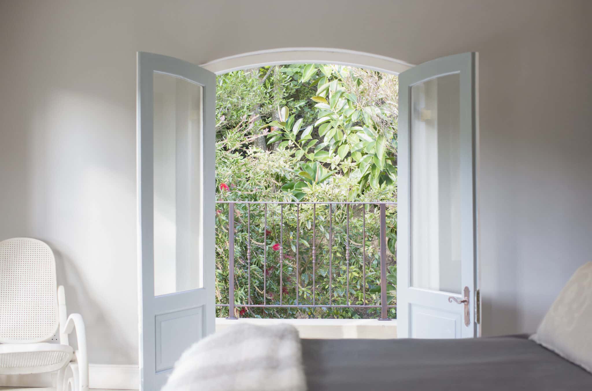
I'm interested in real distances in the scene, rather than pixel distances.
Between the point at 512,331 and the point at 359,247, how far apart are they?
225 centimetres

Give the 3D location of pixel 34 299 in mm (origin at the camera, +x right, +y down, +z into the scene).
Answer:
(-1586, 628, 2695)

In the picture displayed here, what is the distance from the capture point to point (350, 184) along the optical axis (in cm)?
487

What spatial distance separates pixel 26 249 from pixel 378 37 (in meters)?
2.57

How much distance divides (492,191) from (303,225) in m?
2.41

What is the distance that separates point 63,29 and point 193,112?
1.07 metres

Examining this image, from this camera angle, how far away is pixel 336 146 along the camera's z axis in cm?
500

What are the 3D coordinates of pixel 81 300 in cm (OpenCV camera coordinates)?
(-140, 68, 290)

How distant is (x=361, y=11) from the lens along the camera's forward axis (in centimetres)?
282

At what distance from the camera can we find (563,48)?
2654mm

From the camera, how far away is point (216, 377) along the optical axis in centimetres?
110

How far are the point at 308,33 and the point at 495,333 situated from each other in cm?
219

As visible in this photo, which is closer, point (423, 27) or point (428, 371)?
point (428, 371)

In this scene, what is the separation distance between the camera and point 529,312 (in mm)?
2668

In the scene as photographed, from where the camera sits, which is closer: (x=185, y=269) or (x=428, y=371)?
(x=428, y=371)

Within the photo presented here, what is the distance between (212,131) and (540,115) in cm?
198

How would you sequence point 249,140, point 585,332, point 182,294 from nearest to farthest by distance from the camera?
point 585,332 → point 182,294 → point 249,140

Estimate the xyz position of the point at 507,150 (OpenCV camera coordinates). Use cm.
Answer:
(128, -27, 269)

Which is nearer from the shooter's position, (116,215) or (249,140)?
(116,215)

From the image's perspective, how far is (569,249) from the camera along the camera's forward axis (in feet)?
8.63

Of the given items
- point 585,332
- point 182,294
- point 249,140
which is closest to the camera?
point 585,332

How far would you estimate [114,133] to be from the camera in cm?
286

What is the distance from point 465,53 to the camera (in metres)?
2.28
